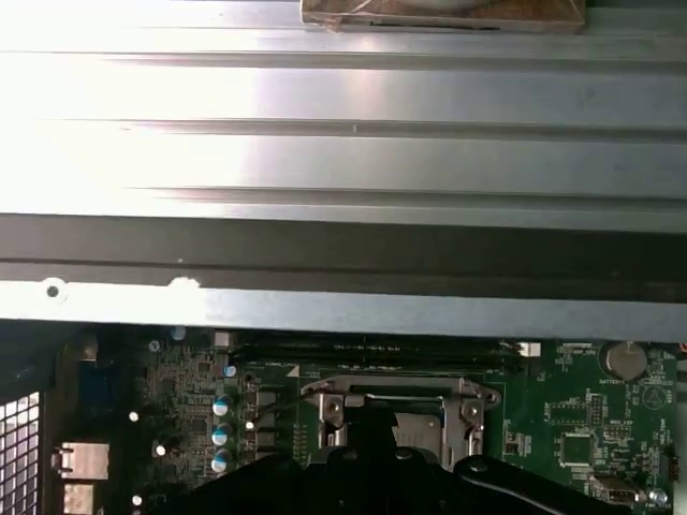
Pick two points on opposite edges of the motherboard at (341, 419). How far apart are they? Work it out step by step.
Real size ≈ 29.5 cm
Opposite edges: (116, 416), (674, 425)
Apparent size = √((674 - 116)² + (425 - 416)²) = 558 px
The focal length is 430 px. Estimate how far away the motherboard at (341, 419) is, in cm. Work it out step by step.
Depth = focal length · real size / apparent size = 430 · 29.5 / 558 = 22.7 cm
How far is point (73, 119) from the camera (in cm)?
25.6
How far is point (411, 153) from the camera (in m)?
0.26
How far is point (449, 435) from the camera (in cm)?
21.6
